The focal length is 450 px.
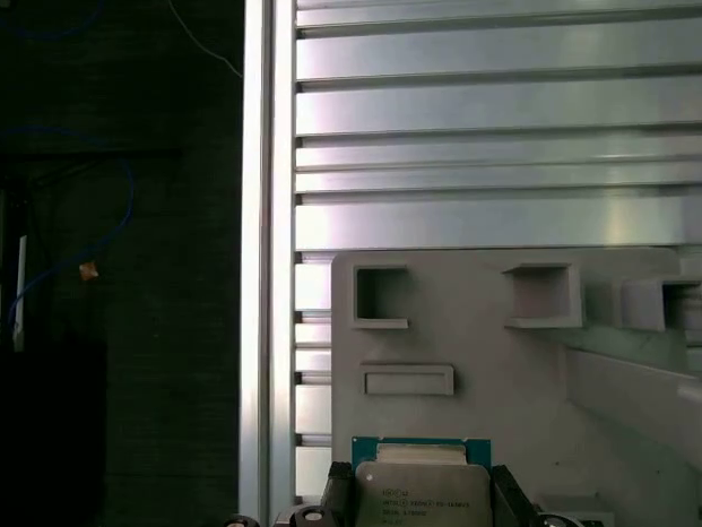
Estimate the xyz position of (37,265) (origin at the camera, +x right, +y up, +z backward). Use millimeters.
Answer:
(-842, -4, -1189)

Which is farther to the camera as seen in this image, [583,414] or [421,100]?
[421,100]

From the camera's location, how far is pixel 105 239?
1.181 m

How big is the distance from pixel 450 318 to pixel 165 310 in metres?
1.026

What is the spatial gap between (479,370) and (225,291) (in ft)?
3.123

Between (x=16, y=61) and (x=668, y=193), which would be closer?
(x=668, y=193)

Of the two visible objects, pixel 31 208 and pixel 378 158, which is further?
pixel 31 208

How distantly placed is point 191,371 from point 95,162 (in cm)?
60.3

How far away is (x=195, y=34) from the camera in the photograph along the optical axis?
4.035 feet

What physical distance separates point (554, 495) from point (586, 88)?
259mm

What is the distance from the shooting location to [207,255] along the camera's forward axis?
1.156 m

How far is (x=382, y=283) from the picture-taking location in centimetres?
28.8

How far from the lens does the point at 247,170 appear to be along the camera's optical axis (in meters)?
0.306

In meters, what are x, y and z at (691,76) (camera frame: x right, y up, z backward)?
(0.222, 0.122, -0.290)

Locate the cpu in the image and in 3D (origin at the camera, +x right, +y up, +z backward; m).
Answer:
(424, 498), at (0.021, -0.066, -0.123)

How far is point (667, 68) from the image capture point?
0.958 feet

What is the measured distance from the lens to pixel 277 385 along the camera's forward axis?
293 millimetres

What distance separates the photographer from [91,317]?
1.161 meters
